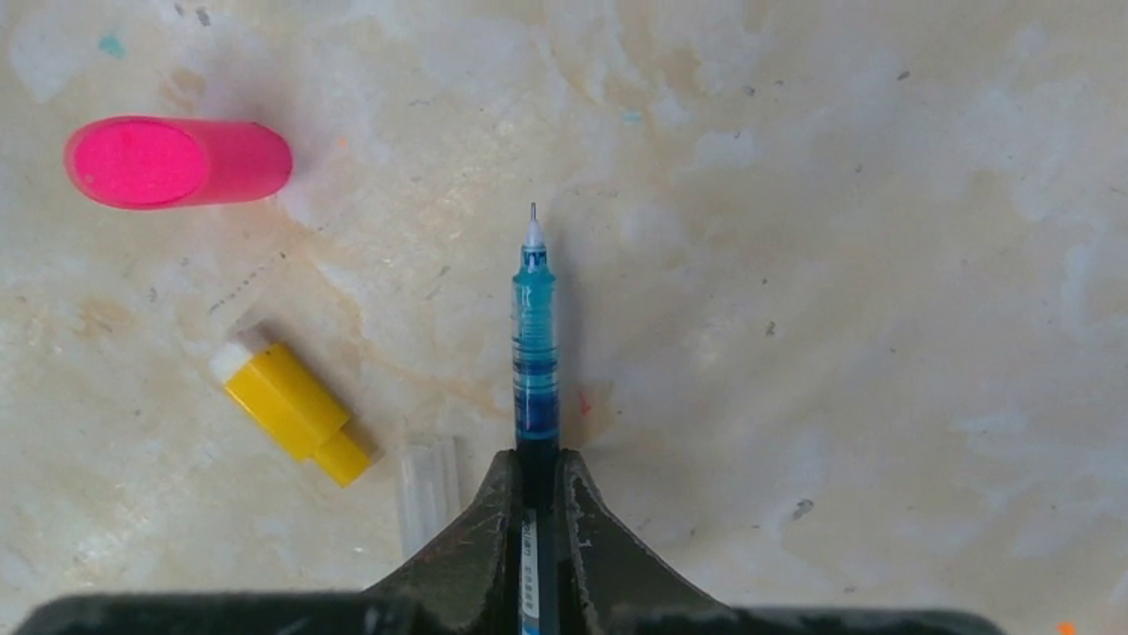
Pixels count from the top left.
Estimate the distance from the camera to the pink cap. Give it in inches. Just the number.
4.3

Jaw opening for the pink cap? Give it in inches. Just the number.
0.6

How far does the camera sit from the blue pen? Give it in inches. Just the number.
5.2

